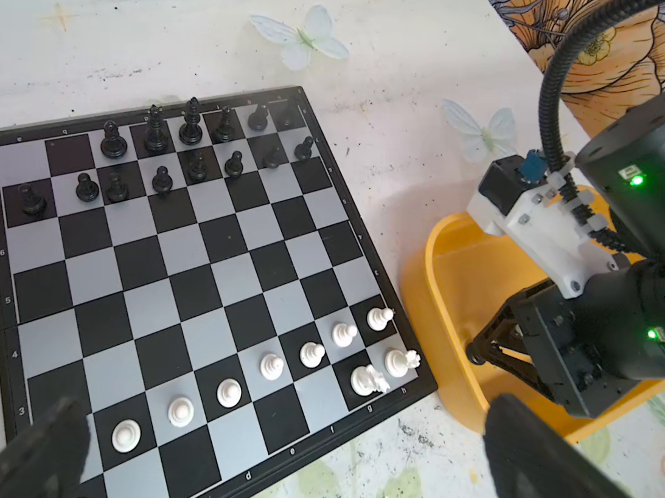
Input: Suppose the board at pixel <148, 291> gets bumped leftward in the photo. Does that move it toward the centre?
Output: No
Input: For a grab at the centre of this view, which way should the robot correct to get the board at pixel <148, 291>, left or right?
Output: Left
